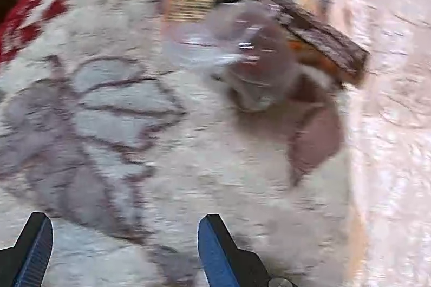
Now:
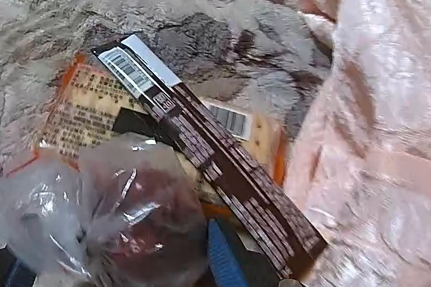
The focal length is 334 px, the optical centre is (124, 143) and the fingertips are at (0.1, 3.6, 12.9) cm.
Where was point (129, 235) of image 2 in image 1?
[250, 46]
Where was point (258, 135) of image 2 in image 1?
[306, 2]
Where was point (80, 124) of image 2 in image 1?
[189, 9]
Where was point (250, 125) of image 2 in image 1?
out of view
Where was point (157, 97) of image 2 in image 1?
out of view
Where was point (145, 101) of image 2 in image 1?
out of view
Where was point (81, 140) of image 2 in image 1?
[194, 17]
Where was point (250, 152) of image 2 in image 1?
[304, 8]
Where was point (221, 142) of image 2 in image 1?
[284, 1]
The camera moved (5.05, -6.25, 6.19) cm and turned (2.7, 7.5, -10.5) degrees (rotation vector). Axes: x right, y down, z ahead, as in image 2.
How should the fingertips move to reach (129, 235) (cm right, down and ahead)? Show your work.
Same point in image 1: (250, 46)
Lens distortion: too large to triangulate
Estimated depth ≈ 10.0 cm
Right of the camera = (x - centre x) · depth / focal length = (129 - 124) · 10.0 / 334 = 0.1 cm
Down from the camera = (y - centre y) · depth / focal length = (235 - 143) · 10.0 / 334 = 2.8 cm
From the fingertips = (right, down, depth) - fingertips = (0.1, 2.8, 10.0) - (0.1, 3.6, 12.9) = (0.0, -0.8, -2.9) cm
Would closing now pinch that exact spot? maybe
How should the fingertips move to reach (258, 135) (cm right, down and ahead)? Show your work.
Same point in image 1: (306, 2)
Lens distortion: too large to triangulate
Estimated depth ≈ 15.1 cm
Right of the camera ≈ 6.4 cm
Down from the camera ≈ -0.4 cm
From the fingertips = (right, down, depth) - fingertips = (6.4, -0.4, 15.1) - (0.1, 3.6, 12.9) = (6.3, -4.0, 2.2) cm
Would closing now pinch that exact spot? no
